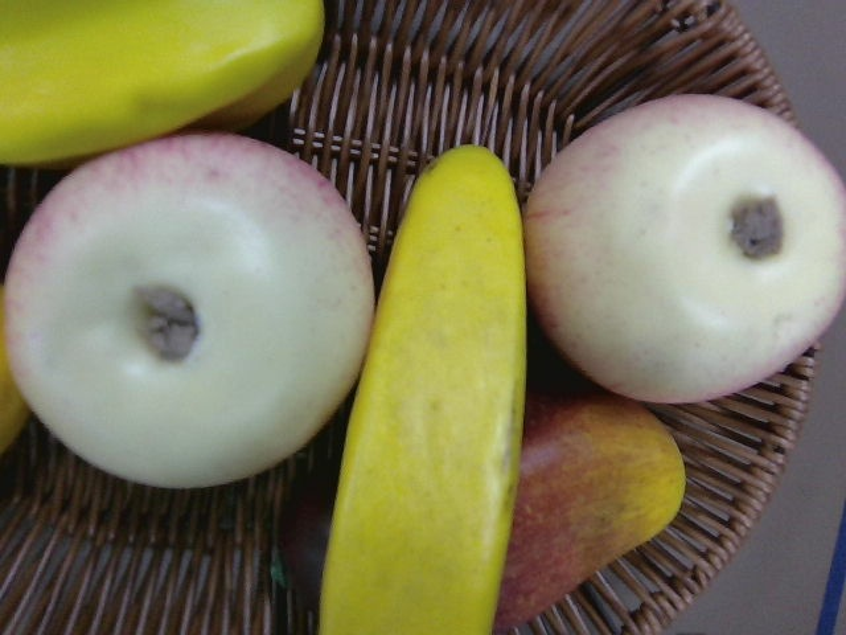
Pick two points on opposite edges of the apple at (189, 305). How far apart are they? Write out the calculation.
Real size ≈ 7.1 cm
Opposite edges: (189, 135), (189, 486)
Size in the image = 486 - 135 = 351 px
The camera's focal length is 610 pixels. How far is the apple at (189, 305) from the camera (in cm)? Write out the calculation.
Depth = focal length · real size / size in the image = 610 · 7.1 / 351 = 12.3 cm
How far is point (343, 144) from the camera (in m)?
0.183
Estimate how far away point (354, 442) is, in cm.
12.8
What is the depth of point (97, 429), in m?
0.116
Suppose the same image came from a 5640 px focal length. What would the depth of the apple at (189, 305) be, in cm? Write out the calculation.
Depth = focal length · real size / size in the image = 5640 · 7.1 / 351 = 114.1 cm
